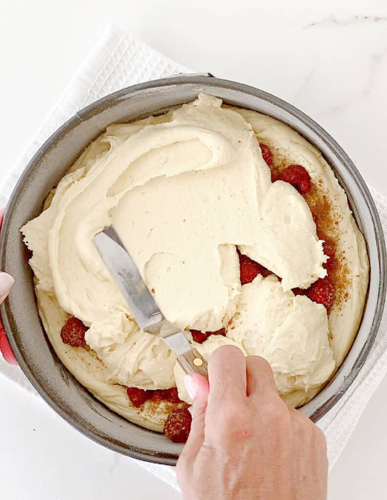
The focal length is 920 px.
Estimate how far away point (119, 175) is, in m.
0.567
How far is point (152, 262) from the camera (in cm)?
57.0
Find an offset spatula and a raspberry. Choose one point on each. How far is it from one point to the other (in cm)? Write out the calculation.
Offset spatula: pixel (145, 302), depth ≈ 56.4 cm
Raspberry: pixel (178, 425), depth ≈ 55.6 cm
Difference in the image plane ≈ 7.7 cm
Depth difference = 56.4 - 55.6 = 0.8 cm
Distance = √(difference in the image plane² + depth difference²) = √(7.7² + 0.8²) = 7.7 cm
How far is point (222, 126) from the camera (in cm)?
56.8
